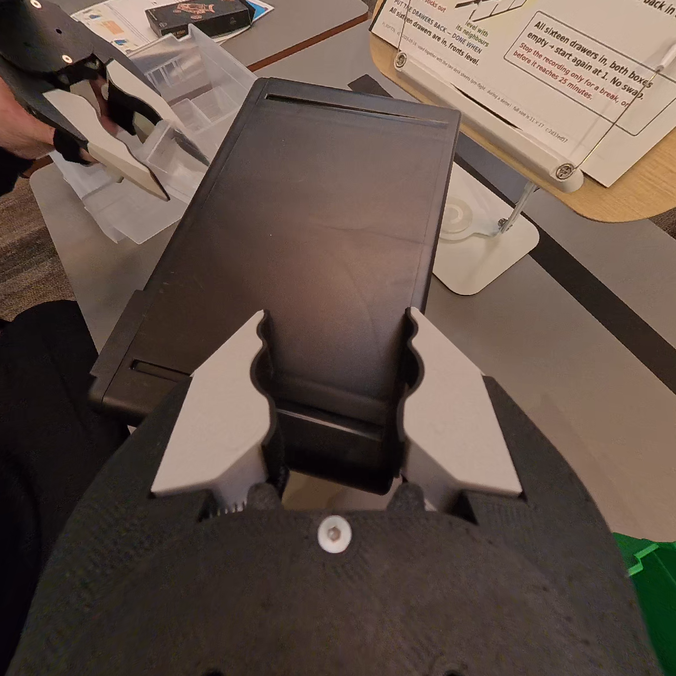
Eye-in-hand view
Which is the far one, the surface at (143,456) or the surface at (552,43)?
the surface at (552,43)
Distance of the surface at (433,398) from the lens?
8.2 centimeters
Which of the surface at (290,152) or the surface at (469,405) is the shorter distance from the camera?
the surface at (469,405)
